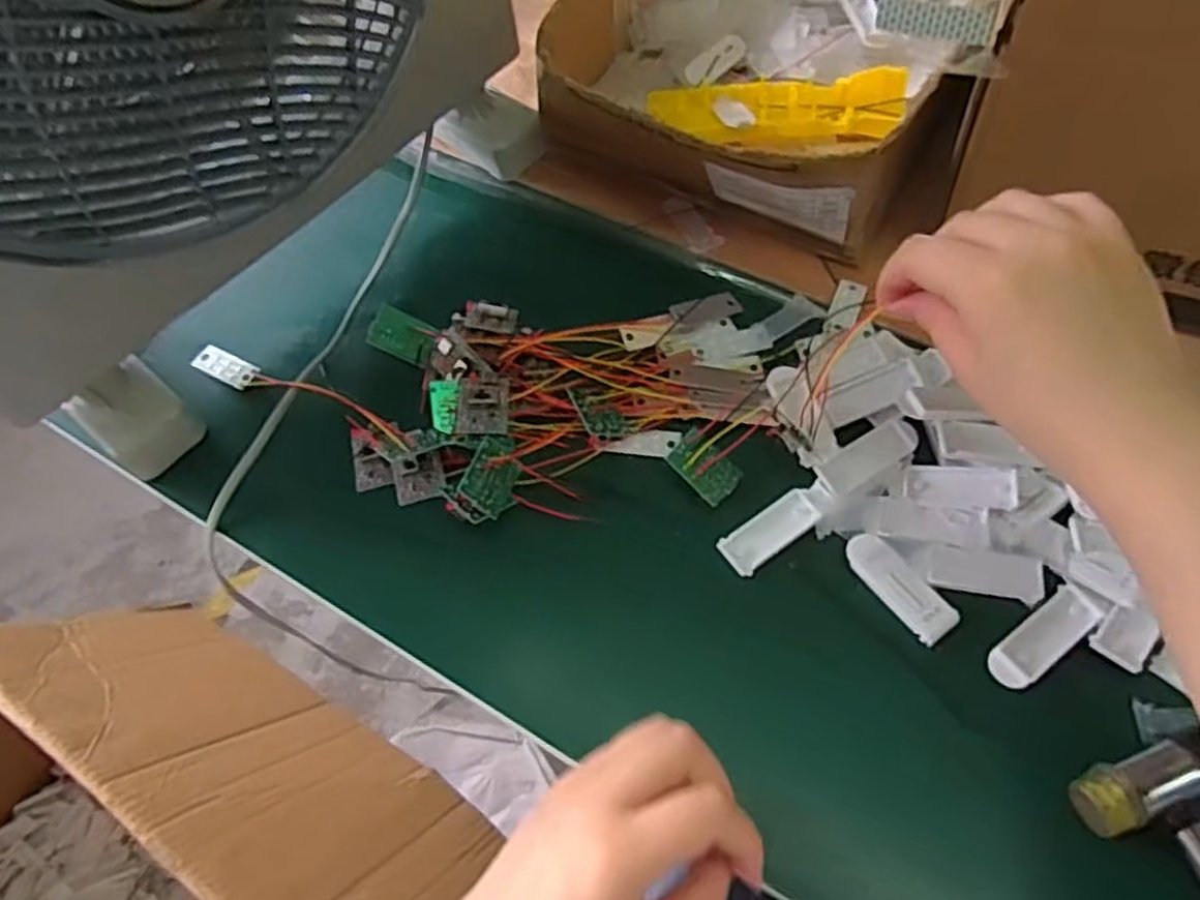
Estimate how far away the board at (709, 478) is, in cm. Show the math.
Endpoints: (679, 441), (731, 494)
Real size ≈ 3.8 cm
Apparent size = √((731 − 679)² + (494 − 441)²) = 74 px
Focal length ≈ 800 px
Depth = focal length × real size / apparent size = 800 × 3.8 / 74 = 41.1 cm
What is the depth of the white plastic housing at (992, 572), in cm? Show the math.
Endpoints: (925, 561), (1044, 586)
Real size ≈ 5.7 cm
Apparent size = √((1044 − 925)² + (586 − 561)²) = 122 px
Depth = focal length × real size / apparent size = 800 × 5.7 / 122 = 37.4 cm
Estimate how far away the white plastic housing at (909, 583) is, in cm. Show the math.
Endpoints: (850, 538), (946, 634)
Real size ≈ 6.4 cm
Apparent size = √((946 − 850)² + (634 − 538)²) = 136 px
Depth = focal length × real size / apparent size = 800 × 6.4 / 136 = 37.6 cm
